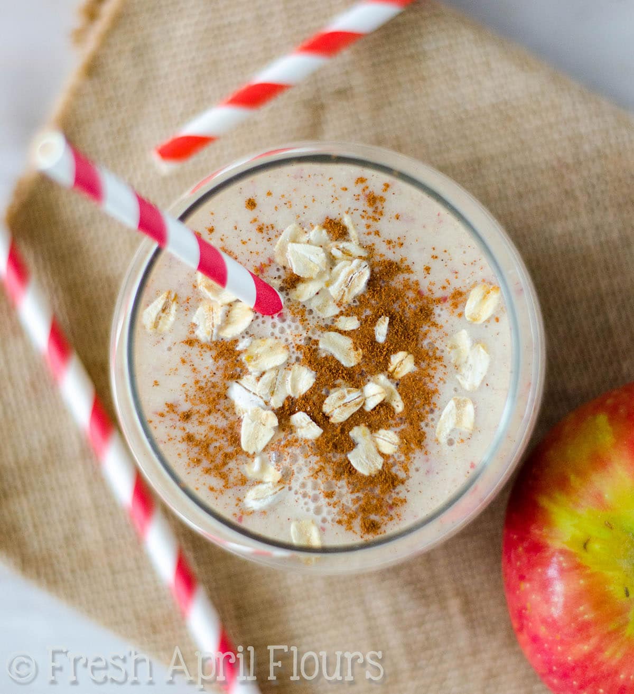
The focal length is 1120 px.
<question>Give the depth of the paper straw at column 151, row 221 relative to the camera. In centimeters, please.</question>
<answer>19.2 cm</answer>
<question>Say the depth of the glass rim. In centimeters, please.</question>
<answer>23.4 cm</answer>
<question>Along the viewing direction, how far away is the smoothie glass at column 499, row 441? In centimeters, please.</question>
<answer>23.1 cm</answer>
<question>Is the spot at column 420, row 440 less than 10 cm from the camera?</question>
<answer>No</answer>
<question>How far away does the smoothie at column 327, row 357 sit from the point where this was shot? In centimeters, please.</question>
<answer>22.9 cm</answer>
<question>Which one is more distant from the lens: the spot at column 12, row 355 or the spot at column 282, row 522?</question>
<answer>The spot at column 12, row 355</answer>
<question>Has the spot at column 1, row 176 got more than 40 cm of space between it and the camera?</question>
<answer>No</answer>
<question>need distance the paper straw at column 151, row 221 to the glass rim at column 451, row 208
In centimeters, please.</question>
<answer>7.1 cm</answer>
